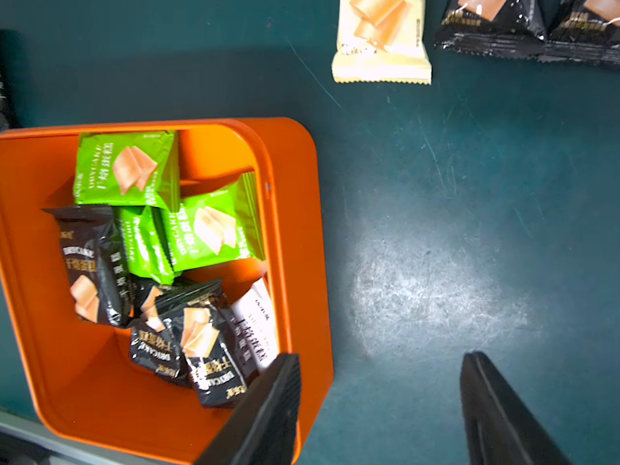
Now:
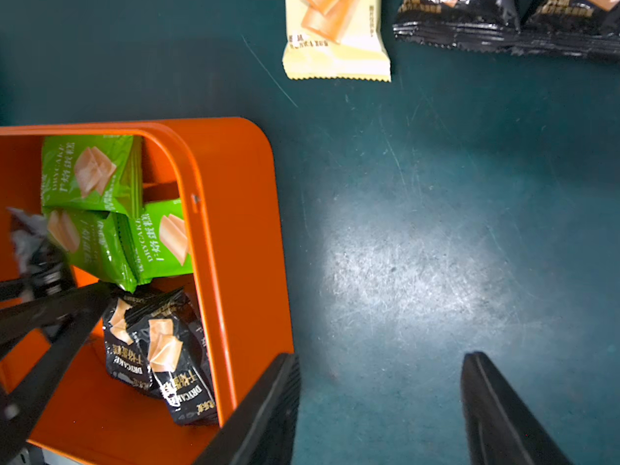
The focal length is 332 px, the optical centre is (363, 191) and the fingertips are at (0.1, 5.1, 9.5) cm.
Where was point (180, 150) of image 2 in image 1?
[255, 142]
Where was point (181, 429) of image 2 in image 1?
[209, 411]
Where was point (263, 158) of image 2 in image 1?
[309, 154]
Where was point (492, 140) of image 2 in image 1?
[518, 134]
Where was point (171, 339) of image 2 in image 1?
[207, 327]
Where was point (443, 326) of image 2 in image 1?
[474, 302]
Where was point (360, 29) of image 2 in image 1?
[407, 38]
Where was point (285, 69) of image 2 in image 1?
[332, 74]
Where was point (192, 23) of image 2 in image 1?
[241, 32]
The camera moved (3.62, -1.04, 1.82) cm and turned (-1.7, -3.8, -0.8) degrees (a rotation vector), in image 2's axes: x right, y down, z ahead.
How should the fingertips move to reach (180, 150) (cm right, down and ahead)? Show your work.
In image 1: (255, 142)
Lens distortion: small
With the camera's turn undone = (255, 142) rotated by (1.7, 3.8, 0.8) degrees = (279, 132)
Parallax in x = 279 − 180 = 99 px
Pixels from centre = 279 − 363 = -84 px
Depth = (focal length × move right − pixels from centre × move ahead) / parallax = (332 × 3.62 − (-84) × 1.82) / 99 = (1201.84 − (-152.88)) / 99 = 1354.72 / 99 = 13.7 cm
Right of the camera = (x − centre x) × depth / focal length = (180 − 363) × 13.7 / 332 = -7.6 cm
Down from the camera = (y − centre y) × depth / focal length = (150 − 191) × 13.7 / 332 = -1.7 cm
Offset = (right, down, depth) − fingertips = (-7.6, -1.7, 13.7) − (0.1, 5.1, 9.5) = (-7.7, -6.8, 4.2) cm
If I closed now, would that point be between the fingertips? no
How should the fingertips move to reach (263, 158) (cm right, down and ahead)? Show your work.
In image 1: (309, 154)
Lens distortion: small
With the camera's turn undone = (309, 154) rotated by (1.7, 3.8, 0.8) degrees = (332, 144)
Parallax in x = 332 − 263 = 69 px
Pixels from centre = 332 − 363 = -31 px
Depth = (focal length × move right − pixels from centre × move ahead) / parallax = (332 × 3.62 − (-31) × 1.82) / 69 = (1201.84 − (-56.42)) / 69 = 1258.26 / 69 = 18.2 cm
Right of the camera = (x − centre x) × depth / focal length = (263 − 363) × 18.2 / 332 = -5.5 cm
Down from the camera = (y − centre y) × depth / focal length = (158 − 191) × 18.2 / 332 = -1.8 cm
Offset = (right, down, depth) − fingertips = (-5.5, -1.8, 18.2) − (0.1, 5.1, 9.5) = (-5.6, -6.9, 8.7) cm
If I closed now, would that point be between the fingertips? no
